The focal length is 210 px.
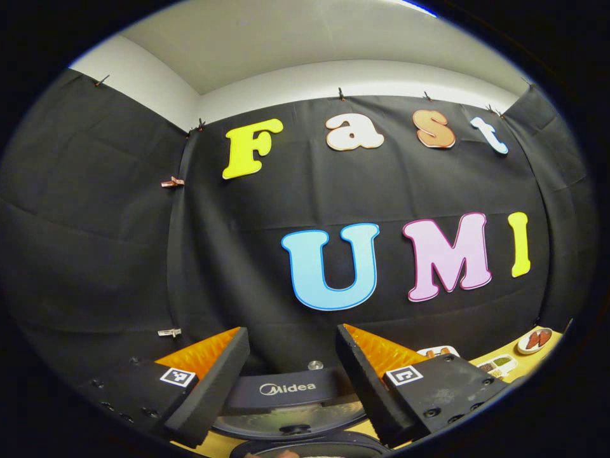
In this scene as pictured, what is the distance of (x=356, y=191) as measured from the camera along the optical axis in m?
0.691

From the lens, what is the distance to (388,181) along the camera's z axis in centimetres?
66.5

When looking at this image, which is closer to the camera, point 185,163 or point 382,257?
point 382,257

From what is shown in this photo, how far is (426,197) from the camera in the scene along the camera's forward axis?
0.610 m

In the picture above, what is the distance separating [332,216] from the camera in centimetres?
69.0

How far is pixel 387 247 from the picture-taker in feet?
2.012

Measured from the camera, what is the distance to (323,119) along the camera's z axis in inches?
31.96

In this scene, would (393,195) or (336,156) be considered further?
(336,156)

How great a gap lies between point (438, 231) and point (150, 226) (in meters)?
1.097

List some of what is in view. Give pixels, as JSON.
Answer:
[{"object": "rice cooker", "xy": [287, 388]}]

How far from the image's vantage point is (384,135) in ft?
2.343

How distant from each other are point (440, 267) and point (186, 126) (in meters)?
1.739

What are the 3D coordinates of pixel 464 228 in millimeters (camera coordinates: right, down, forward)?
(555, -7, 546)

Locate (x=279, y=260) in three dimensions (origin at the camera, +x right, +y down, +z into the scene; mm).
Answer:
(-89, 124, 693)

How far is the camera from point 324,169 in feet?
2.433

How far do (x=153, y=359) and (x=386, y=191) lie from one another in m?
1.102

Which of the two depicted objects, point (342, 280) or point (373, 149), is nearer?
point (342, 280)

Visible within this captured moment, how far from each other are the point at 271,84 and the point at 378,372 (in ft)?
5.232
